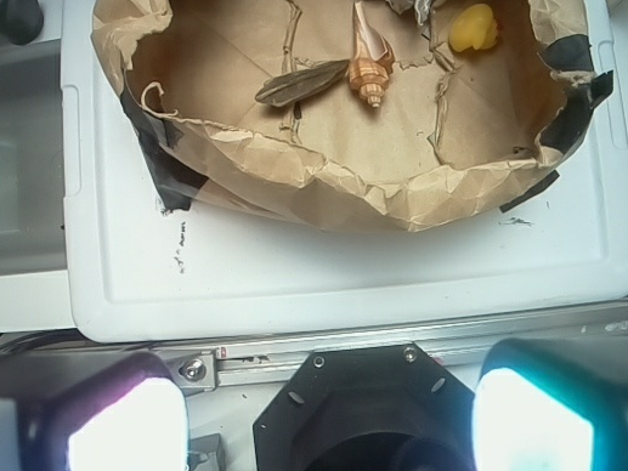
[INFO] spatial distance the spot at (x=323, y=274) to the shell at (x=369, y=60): 149 mm
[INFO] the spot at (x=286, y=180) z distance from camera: 174 mm
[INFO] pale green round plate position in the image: Pale green round plate not found
